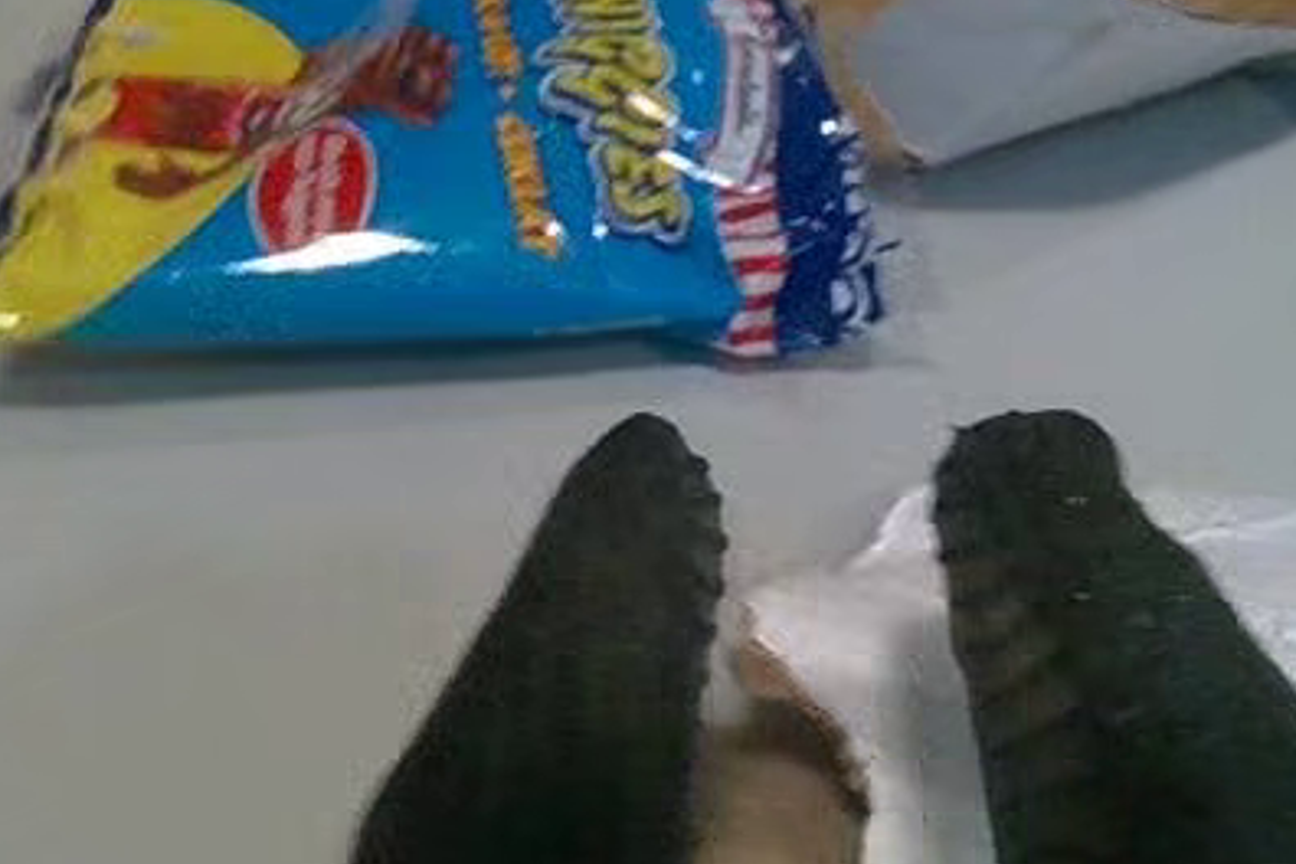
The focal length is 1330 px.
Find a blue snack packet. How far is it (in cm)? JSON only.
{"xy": [417, 132], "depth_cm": 20.8}
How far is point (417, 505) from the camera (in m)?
0.189
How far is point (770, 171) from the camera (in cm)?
21.7
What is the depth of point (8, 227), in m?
0.204
